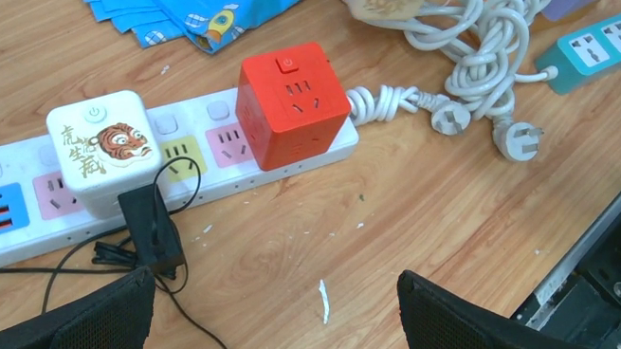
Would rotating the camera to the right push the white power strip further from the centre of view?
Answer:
Yes.
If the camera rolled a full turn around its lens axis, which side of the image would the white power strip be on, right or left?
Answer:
Left.
